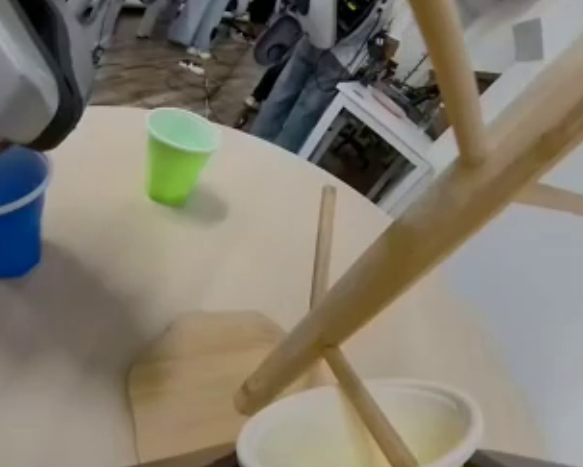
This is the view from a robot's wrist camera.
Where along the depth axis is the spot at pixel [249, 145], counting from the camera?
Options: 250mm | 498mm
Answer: 498mm
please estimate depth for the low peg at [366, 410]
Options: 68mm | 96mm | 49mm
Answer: 96mm
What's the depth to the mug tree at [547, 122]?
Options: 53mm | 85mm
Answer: 53mm
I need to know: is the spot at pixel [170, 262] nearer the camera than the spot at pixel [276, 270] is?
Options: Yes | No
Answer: Yes
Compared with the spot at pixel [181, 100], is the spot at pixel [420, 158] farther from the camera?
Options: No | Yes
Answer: No
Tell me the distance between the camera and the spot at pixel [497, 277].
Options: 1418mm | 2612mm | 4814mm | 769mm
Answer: 769mm
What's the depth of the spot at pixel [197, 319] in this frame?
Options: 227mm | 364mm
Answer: 227mm
